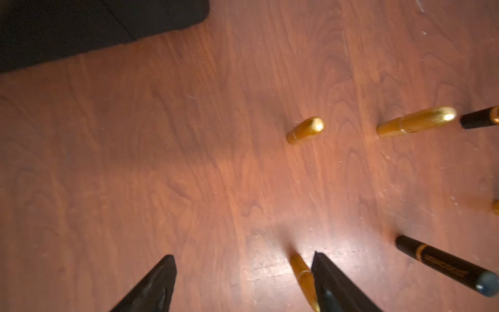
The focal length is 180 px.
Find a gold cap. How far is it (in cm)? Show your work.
Location: (428, 118)
Endpoints: (414, 113), (419, 131)
Size in the image = √((419 − 414)² + (131 − 113)²) = 19 px
Physical size ≈ 1.8 cm
Depth = focal length × physical size ÷ size in the image = 180 × 1.8 ÷ 19 = 17.1 cm
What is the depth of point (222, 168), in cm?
22.5
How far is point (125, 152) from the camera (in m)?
0.228
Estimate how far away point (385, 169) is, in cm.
22.5
